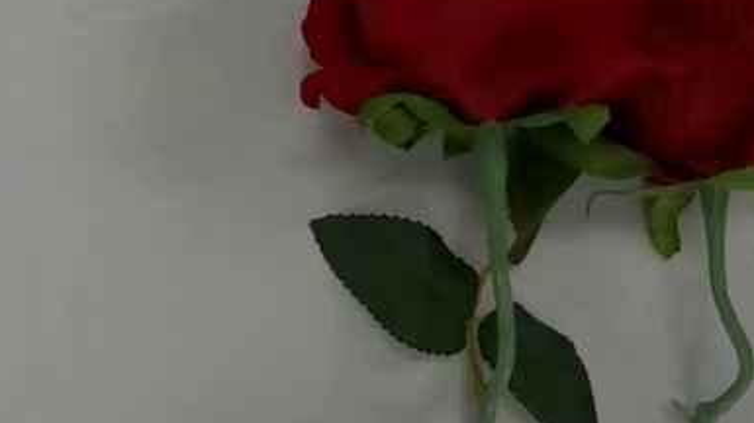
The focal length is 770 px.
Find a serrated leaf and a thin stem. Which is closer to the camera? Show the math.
Serrated leaf: pixel (406, 279), depth ≈ 22.5 cm
Thin stem: pixel (492, 143), depth ≈ 19.5 cm
Comparison: 19.5 < 22.5
Answer: thin stem
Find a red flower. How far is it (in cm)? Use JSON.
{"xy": [717, 22], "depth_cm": 18.3}
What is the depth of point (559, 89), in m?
0.17
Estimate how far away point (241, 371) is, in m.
0.22
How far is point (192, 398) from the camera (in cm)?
22.0
